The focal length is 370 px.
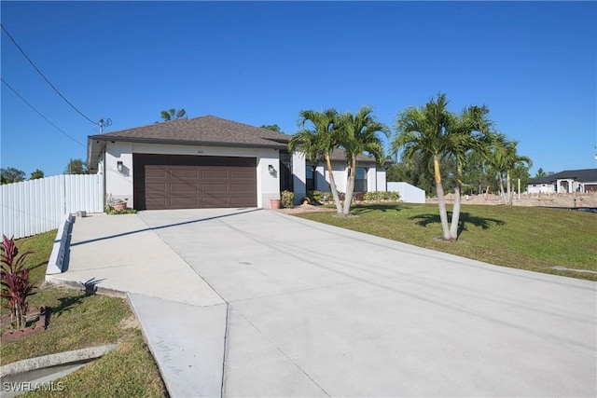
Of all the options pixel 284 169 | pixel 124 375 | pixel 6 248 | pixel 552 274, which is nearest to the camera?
pixel 124 375

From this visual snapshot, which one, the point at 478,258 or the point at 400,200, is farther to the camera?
the point at 400,200

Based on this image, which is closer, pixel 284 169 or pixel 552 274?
pixel 552 274

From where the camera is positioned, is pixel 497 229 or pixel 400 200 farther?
pixel 400 200

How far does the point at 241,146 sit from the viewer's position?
17516 mm

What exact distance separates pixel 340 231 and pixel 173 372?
28.9 feet

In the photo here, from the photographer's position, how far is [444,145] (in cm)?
1027

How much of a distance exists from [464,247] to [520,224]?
6.65 metres

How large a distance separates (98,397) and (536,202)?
4557 centimetres

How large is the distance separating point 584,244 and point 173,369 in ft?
45.5

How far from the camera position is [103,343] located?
4062 millimetres

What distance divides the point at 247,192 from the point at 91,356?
1432 cm

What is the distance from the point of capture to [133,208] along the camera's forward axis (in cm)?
1580

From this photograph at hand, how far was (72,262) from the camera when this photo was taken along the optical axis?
23.3 ft

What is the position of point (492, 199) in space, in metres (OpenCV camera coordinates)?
(21.49, 0.00, 41.06)

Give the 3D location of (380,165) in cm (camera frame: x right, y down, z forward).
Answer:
(320, -132, 1457)

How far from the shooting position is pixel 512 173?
26.7 m

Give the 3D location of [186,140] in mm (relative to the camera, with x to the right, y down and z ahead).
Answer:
(-4915, -2570, 16250)

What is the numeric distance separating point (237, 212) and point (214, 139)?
3747 mm

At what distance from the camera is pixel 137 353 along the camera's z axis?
12.1 feet

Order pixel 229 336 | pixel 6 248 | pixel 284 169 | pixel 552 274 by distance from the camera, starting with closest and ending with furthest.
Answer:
pixel 229 336
pixel 6 248
pixel 552 274
pixel 284 169

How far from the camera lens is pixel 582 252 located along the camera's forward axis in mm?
11133

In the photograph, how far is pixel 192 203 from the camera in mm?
16969
